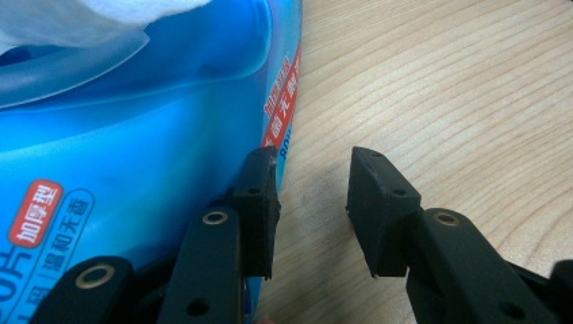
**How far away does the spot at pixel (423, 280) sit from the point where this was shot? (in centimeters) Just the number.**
6.4

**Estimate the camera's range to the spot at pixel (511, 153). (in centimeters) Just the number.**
11.6

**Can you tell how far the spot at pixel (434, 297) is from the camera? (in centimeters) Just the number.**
6.0

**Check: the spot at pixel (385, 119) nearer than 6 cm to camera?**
nope

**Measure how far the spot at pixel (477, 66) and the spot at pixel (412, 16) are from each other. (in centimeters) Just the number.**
4.6

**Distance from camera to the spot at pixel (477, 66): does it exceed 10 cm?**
yep

